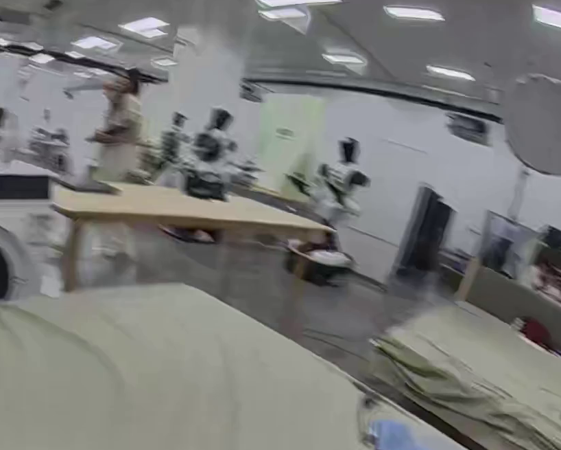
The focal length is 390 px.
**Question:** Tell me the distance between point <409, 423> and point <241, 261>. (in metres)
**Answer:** 3.55m.

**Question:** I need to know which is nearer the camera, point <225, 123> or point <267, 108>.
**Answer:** Point <225, 123>.

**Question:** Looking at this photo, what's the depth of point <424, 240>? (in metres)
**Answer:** 6.64m.

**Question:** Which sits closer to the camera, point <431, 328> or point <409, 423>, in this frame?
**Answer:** Point <409, 423>.

